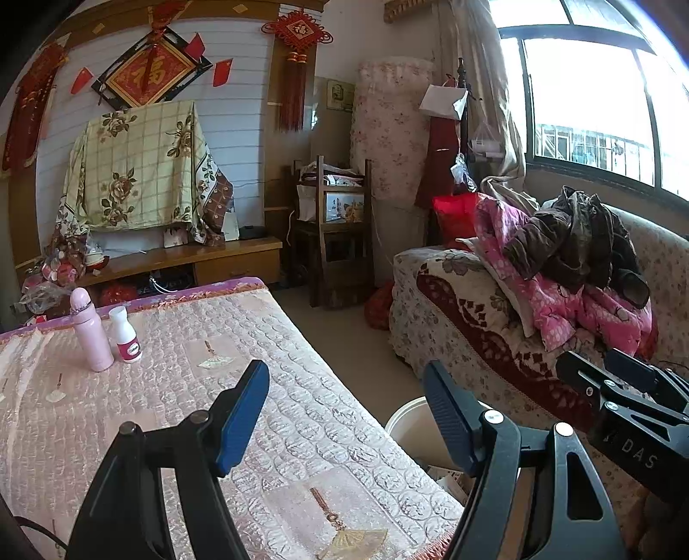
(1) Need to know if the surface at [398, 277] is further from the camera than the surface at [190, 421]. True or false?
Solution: true
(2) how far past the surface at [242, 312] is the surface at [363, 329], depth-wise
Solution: Something like 0.82 metres.
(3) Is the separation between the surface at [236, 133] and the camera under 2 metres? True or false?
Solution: true
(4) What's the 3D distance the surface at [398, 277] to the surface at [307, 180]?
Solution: I get 0.88 metres.
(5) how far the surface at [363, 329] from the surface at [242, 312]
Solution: Best guess: 0.90 metres.
